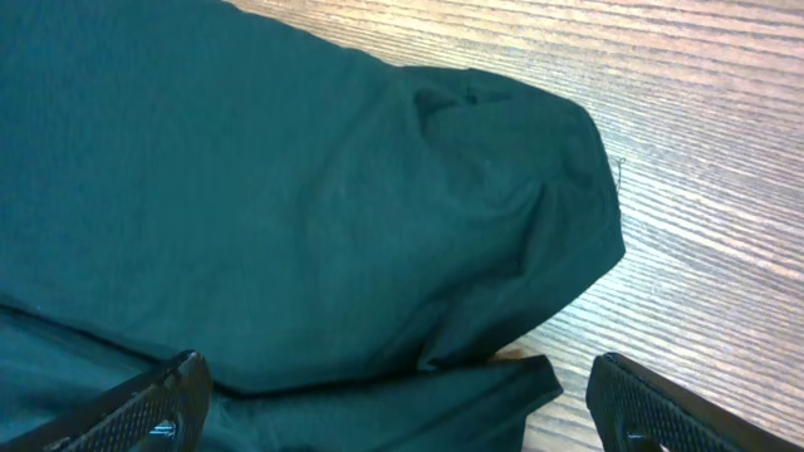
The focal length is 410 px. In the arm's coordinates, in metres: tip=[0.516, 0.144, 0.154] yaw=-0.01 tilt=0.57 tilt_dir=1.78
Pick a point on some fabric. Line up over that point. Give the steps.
Fabric: pixel (294, 207)
Spot straight below the gripper: (434, 314)
Error right in the picture ≈ -0.089 m
Error up in the picture ≈ 0.064 m
Picture right, in the arm's axes = (cos(yaw), sin(yaw)) = (cos(-0.01), sin(-0.01)) = (1.000, -0.010)
Picture up, in the arm's axes = (-sin(yaw), cos(yaw)) = (0.010, 1.000)
Move = error right * picture right + error up * picture up = -0.089 * (1.000, -0.010) + 0.064 * (0.010, 1.000) = (-0.088, 0.065) m
Target = tip + move = (0.516, 0.144) + (-0.088, 0.065) = (0.428, 0.209) m
Length of the move = sqrt((-0.088)^2 + 0.065^2) = 0.109 m
Lined up before the move (within 0.02 m)? 0.109 >= 0.02, so no
